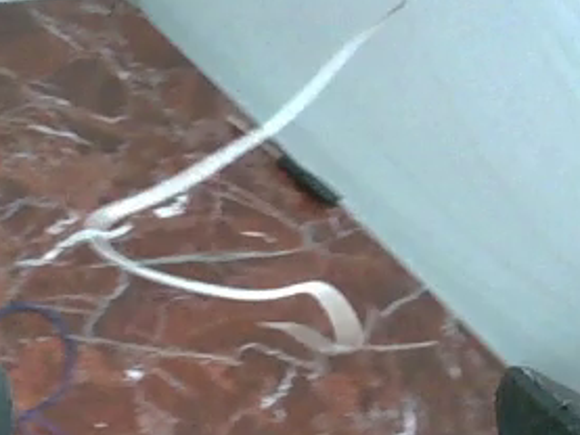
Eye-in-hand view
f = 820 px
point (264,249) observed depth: 0.726 meters
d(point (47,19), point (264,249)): 0.320 meters
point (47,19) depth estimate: 0.807 meters
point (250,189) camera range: 0.780 meters
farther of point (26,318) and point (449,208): point (449,208)
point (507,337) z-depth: 0.833 meters
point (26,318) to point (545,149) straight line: 0.503 meters
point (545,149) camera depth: 0.788 meters
